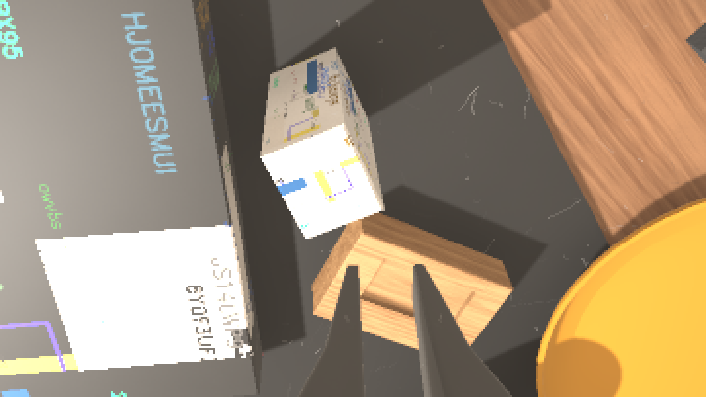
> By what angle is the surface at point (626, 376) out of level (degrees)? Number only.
0
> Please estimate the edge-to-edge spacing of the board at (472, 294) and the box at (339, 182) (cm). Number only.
3.4
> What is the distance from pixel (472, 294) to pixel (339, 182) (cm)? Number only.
10.7
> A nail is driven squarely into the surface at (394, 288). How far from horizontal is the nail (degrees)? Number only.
90
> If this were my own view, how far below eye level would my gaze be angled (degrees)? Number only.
58
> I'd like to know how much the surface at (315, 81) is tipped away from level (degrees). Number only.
90
